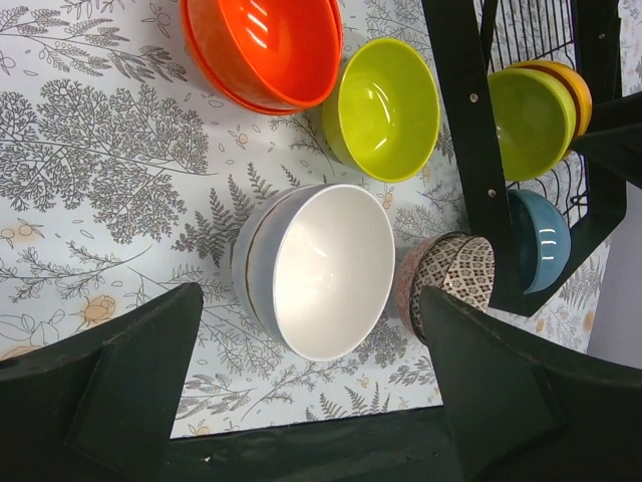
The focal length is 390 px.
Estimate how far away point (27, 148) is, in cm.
23.3
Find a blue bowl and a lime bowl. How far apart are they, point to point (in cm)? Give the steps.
Blue bowl: pixel (540, 228), depth ≈ 37.2 cm
Lime bowl: pixel (534, 107), depth ≈ 37.9 cm
Offset across the image ≈ 11.7 cm
Depth offset = 37.9 - 37.2 = 0.7 cm
Distance = sqrt(offset across the image^2 + depth offset^2) = sqrt(11.7^2 + 0.7^2) = 11.7 cm
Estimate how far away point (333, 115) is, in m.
0.297
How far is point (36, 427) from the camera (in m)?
0.062
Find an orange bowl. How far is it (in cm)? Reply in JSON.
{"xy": [273, 50], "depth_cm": 26.7}
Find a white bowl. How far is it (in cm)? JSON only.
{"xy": [319, 271], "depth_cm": 31.1}
